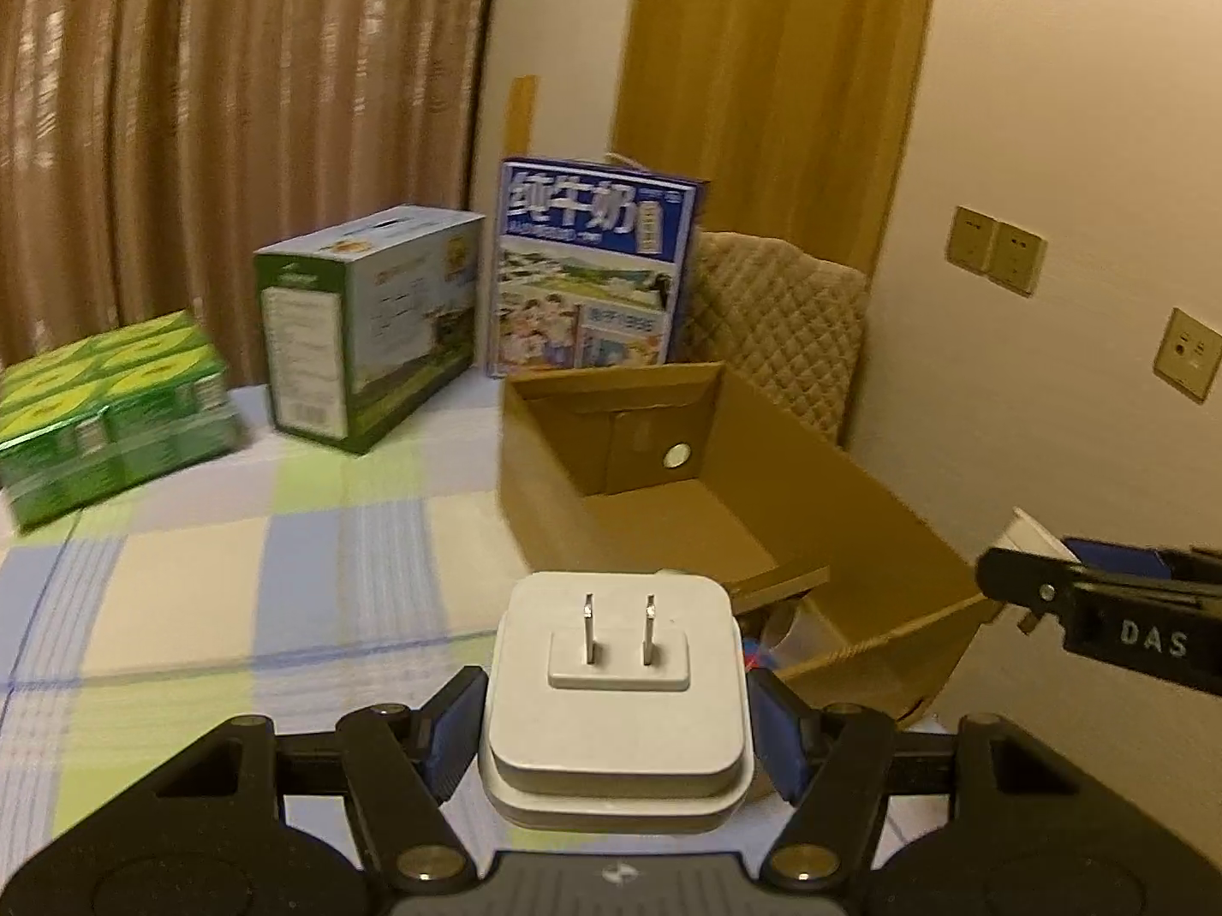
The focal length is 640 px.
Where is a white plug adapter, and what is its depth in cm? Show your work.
Pixel: (618, 704)
Endpoints: (486, 702), (747, 702)
Span in pixels = 747 − 486 = 261 px
True span ≈ 5.4 cm
Distance = focal length × true span / span in pixels = 640 × 5.4 / 261 = 13.2 cm
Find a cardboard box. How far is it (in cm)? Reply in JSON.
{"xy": [366, 306], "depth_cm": 53.7}
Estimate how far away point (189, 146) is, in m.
0.995
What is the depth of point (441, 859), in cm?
6.1
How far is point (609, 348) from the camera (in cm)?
72.3
